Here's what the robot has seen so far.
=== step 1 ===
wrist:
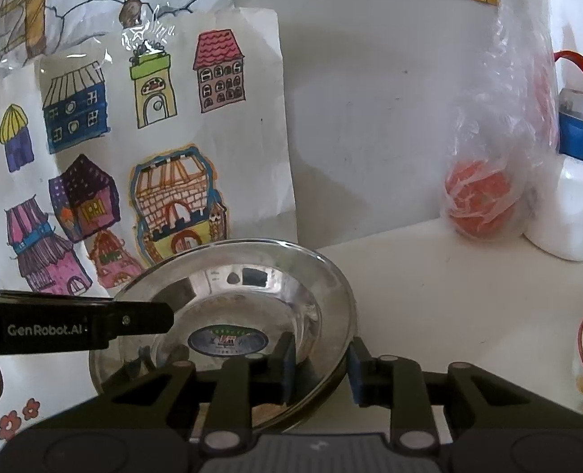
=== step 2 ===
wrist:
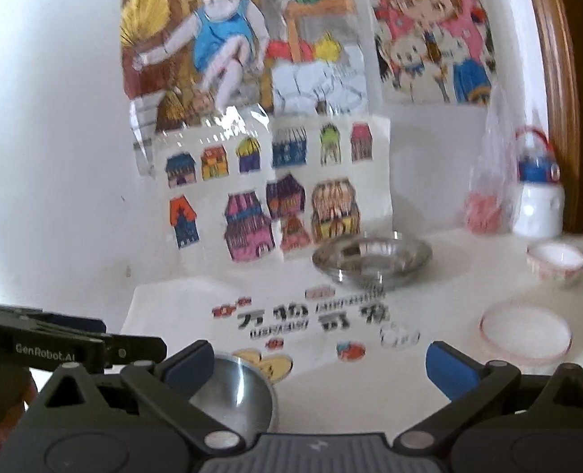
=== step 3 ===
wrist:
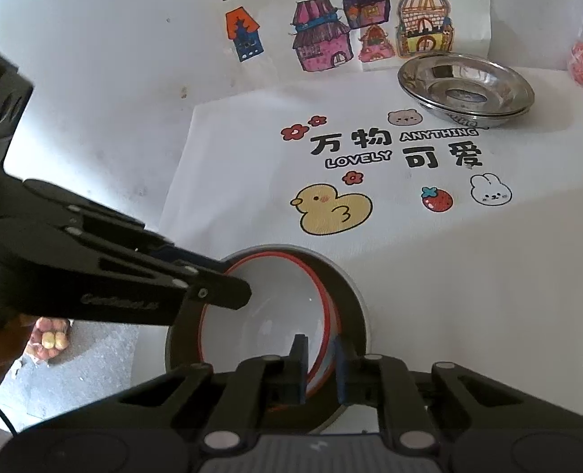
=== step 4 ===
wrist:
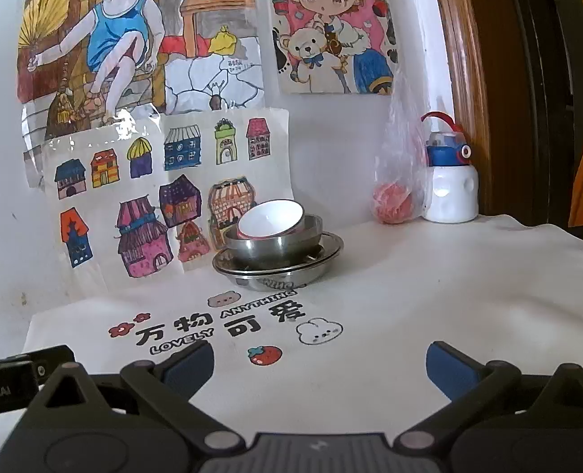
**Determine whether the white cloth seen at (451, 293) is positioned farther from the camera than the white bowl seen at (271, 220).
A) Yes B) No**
B)

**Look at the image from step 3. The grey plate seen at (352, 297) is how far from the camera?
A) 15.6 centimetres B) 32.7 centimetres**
A)

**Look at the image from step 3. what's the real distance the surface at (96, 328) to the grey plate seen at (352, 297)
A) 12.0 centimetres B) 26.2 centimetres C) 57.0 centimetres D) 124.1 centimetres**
D)

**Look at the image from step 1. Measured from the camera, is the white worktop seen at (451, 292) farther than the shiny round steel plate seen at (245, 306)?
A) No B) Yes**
B)

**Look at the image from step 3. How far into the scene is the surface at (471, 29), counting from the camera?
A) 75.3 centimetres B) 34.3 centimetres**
B)

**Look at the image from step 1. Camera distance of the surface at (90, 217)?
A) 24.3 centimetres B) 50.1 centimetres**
A)

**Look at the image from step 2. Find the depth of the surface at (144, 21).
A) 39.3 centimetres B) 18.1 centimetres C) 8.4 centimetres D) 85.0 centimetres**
A)

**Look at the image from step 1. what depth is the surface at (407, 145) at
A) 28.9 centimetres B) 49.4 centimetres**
A)

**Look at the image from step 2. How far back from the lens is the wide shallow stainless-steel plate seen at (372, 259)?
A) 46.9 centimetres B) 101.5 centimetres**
A)

